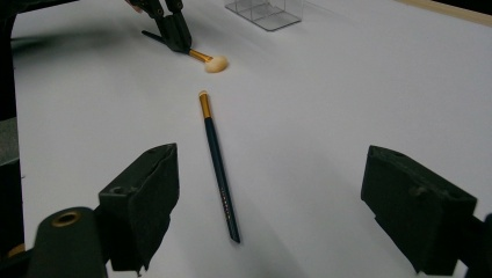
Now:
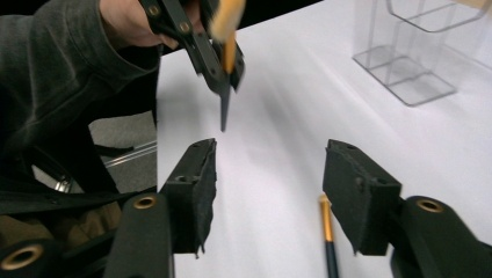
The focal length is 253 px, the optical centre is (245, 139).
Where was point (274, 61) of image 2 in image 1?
hidden
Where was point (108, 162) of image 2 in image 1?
out of view
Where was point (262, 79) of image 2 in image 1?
[142, 26]
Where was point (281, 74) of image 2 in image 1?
hidden
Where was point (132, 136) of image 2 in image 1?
out of view
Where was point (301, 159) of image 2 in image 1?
[181, 74]
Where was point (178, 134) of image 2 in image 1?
[45, 76]
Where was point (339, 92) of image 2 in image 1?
[214, 28]
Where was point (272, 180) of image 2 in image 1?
[154, 92]
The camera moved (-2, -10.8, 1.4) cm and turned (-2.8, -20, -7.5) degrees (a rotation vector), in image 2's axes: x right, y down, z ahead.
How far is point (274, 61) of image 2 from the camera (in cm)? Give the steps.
Match in image 1: hidden, so can't triangulate
Depth ≈ 40.1 cm
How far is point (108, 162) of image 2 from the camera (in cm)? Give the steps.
Match in image 1: out of view, so can't triangulate
Depth ≈ 132.3 cm
